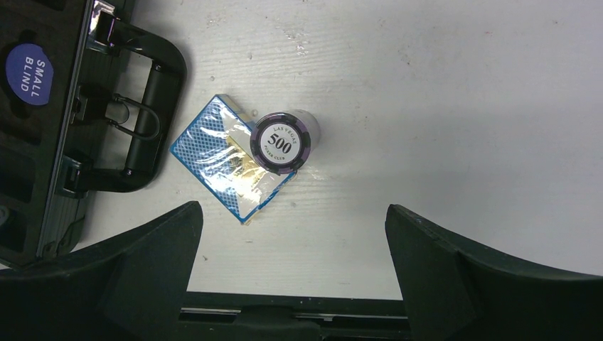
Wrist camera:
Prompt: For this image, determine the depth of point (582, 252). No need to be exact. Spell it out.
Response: twenty-five centimetres

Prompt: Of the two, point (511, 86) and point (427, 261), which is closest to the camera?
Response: point (427, 261)

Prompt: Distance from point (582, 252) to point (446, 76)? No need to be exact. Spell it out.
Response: nineteen centimetres

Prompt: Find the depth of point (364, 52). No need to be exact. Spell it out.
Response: twenty-four centimetres

